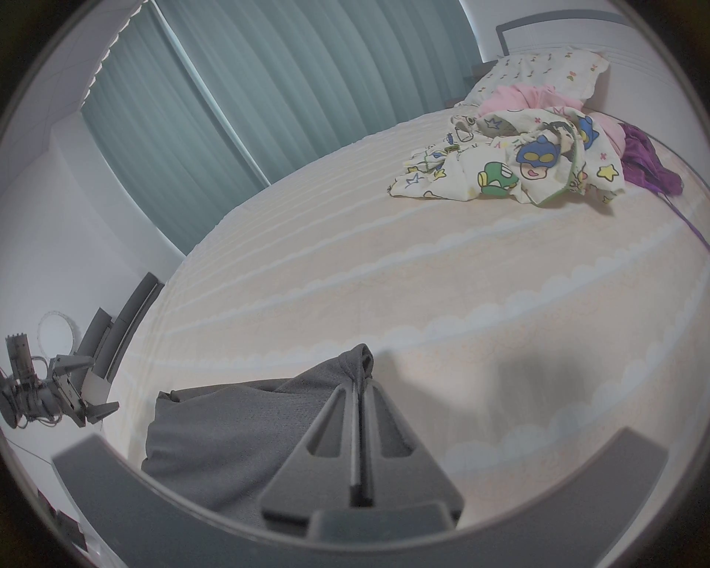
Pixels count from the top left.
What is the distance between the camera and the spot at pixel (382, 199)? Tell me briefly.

Estimated at 26.7 centimeters.

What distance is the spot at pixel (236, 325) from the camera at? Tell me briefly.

Roughly 21.7 centimeters.

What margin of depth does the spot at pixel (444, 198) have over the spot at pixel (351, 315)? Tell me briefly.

About 5.1 centimeters further away.

